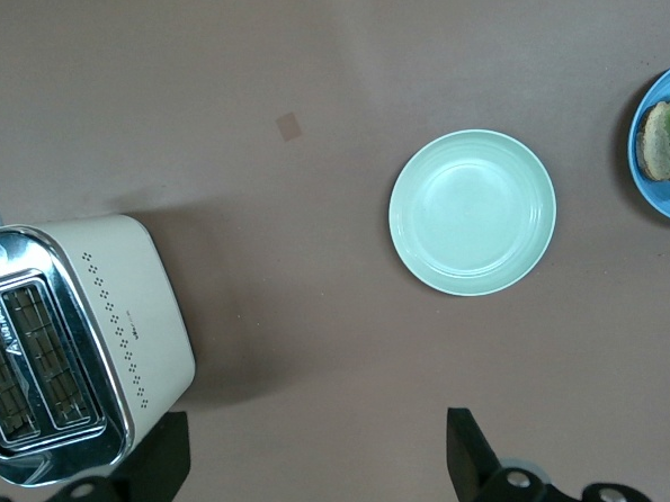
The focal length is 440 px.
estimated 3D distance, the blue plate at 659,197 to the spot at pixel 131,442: 25 inches.
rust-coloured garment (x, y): Rust-coloured garment not visible.
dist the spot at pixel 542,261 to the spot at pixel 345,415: 13 inches.
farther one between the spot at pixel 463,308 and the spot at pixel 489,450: The spot at pixel 463,308.
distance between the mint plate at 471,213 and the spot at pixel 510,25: 9 inches.
